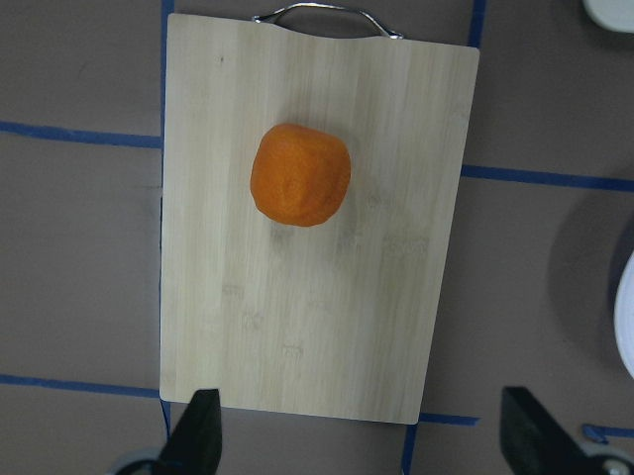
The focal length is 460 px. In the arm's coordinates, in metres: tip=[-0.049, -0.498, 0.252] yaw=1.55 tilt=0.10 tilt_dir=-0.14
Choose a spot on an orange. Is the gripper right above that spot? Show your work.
Orange: pixel (300, 173)
Spot straight below the gripper: (339, 245)
Error right in the image ≈ -0.027 m
Error up in the image ≈ 0.067 m
Image right, in the arm's axes = (cos(yaw), sin(yaw)) = (cos(1.55), sin(1.55)) = (0.021, 1.000)
Image up, in the arm's axes = (-sin(yaw), cos(yaw)) = (-1.000, 0.021)
Move = error right * image right + error up * image up = -0.027 * (0.021, 1.000) + 0.067 * (-1.000, 0.021) = (-0.068, -0.026) m
New position = tip + move = (-0.049, -0.498) + (-0.068, -0.026) = (-0.117, -0.524) m
Length of the move = sqrt((-0.068)^2 + (-0.026)^2) = 0.073 m
Lined up (within 0.02 m)? 0.073 >= 0.02, so no
